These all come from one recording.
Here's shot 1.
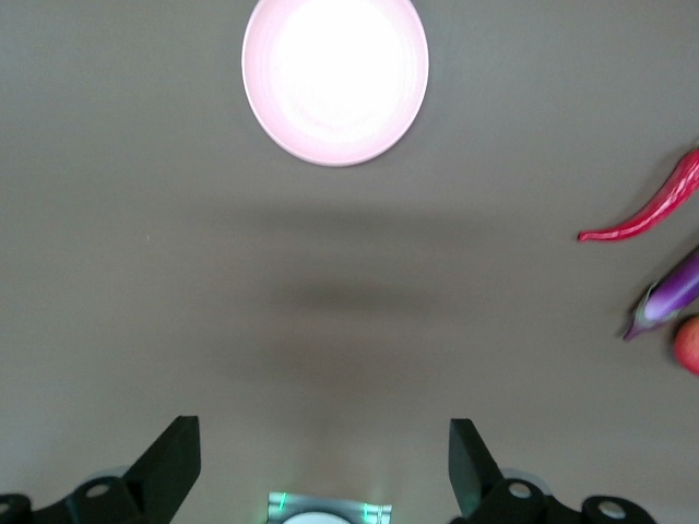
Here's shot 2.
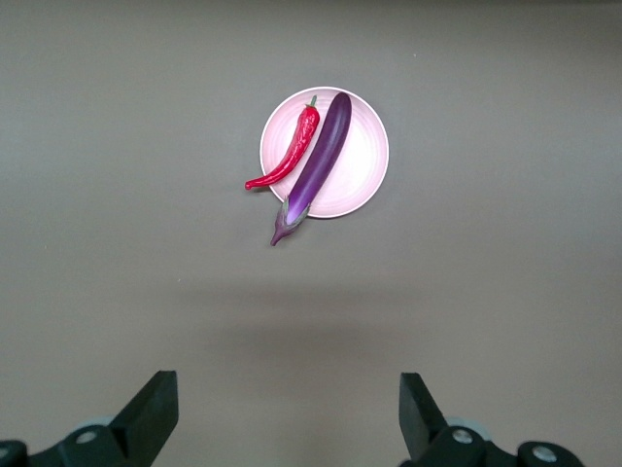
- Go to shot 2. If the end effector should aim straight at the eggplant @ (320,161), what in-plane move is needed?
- 0.019 metres right; 0.140 metres up
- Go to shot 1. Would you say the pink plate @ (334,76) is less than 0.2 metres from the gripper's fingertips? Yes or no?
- no
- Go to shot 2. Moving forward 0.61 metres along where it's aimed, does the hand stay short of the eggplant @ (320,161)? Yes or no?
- no
